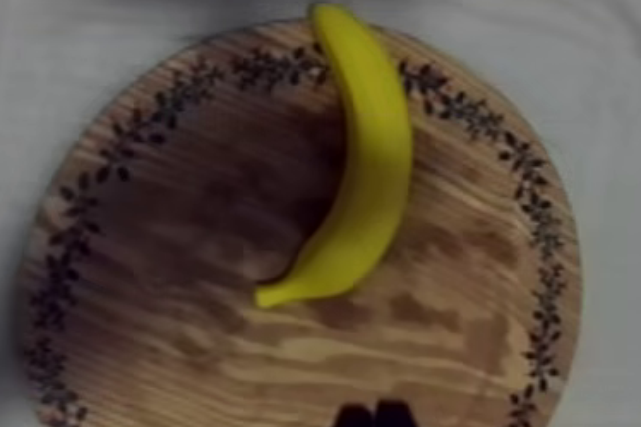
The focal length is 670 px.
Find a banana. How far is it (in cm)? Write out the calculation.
Location: (341, 251)
Opposite edges: (320, 298), (372, 35)
Size in the image = sqrt((372 - 320)**2 + (298 - 35)**2) = 268 px
Real size ~ 12.7 cm
Depth = focal length * real size / size in the image = 670 * 12.7 / 268 = 31.8 cm
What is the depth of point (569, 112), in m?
0.372
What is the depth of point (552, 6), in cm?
35.7
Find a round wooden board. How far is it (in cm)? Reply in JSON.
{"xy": [194, 386], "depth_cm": 32.6}
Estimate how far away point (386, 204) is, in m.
0.308
